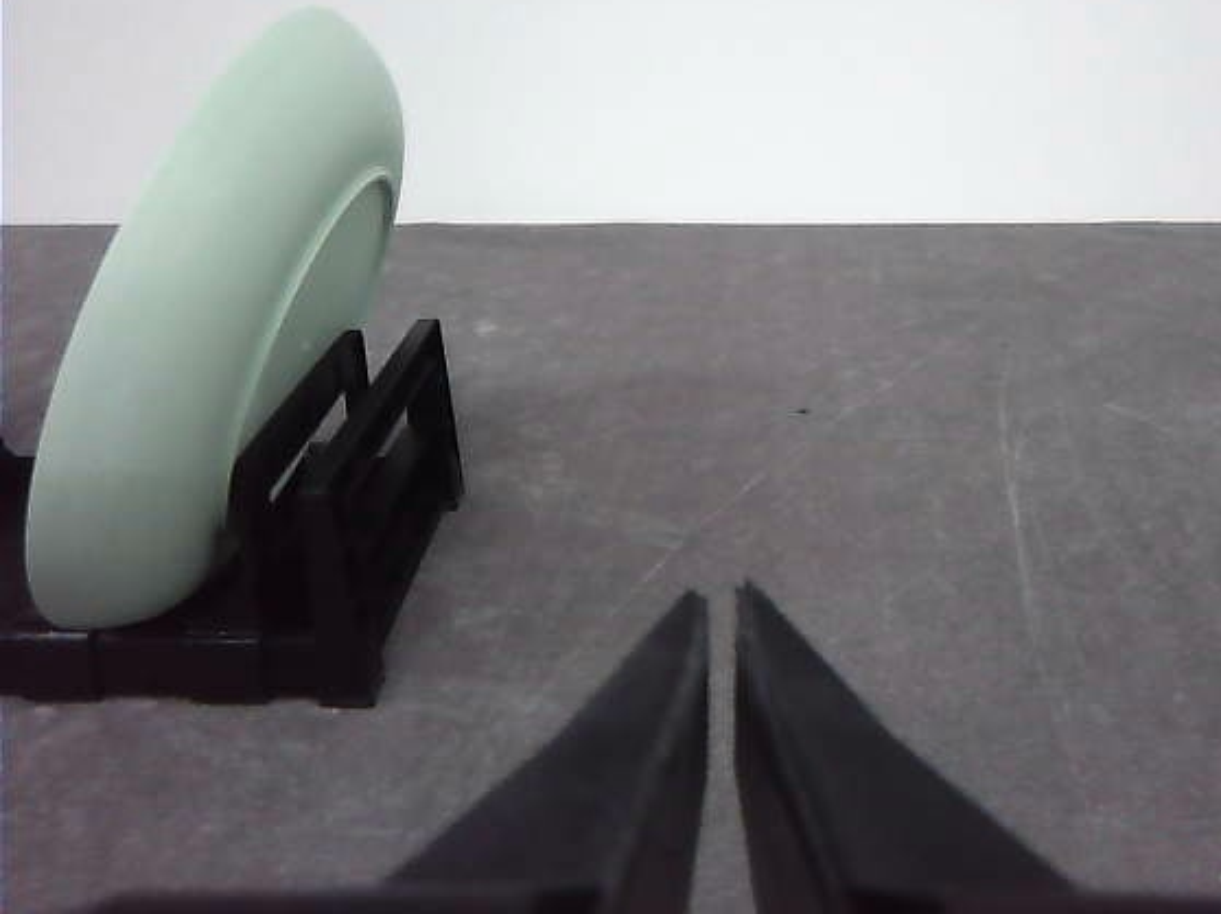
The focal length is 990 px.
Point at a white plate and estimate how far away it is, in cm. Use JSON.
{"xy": [246, 256], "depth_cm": 23.3}
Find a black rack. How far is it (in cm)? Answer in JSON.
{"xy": [333, 521], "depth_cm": 27.3}
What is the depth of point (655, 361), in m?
0.515
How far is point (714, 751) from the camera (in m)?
0.285
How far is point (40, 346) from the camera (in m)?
0.528
